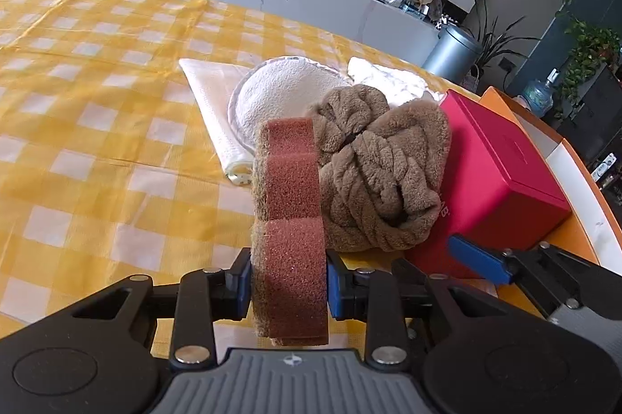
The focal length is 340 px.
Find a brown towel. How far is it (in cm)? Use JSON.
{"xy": [381, 158], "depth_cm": 23.3}
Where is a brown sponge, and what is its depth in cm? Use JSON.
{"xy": [289, 239], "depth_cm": 14.0}
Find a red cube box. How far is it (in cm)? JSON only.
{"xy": [501, 196], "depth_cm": 19.6}
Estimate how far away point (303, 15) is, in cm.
162.0
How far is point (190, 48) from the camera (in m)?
0.37
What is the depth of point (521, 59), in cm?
213.3
